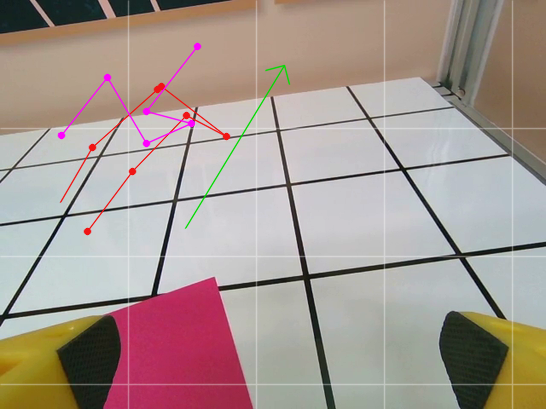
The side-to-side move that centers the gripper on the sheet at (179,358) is 54mm left.
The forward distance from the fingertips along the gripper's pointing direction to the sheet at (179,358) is 61mm.
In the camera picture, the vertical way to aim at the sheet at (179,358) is down.
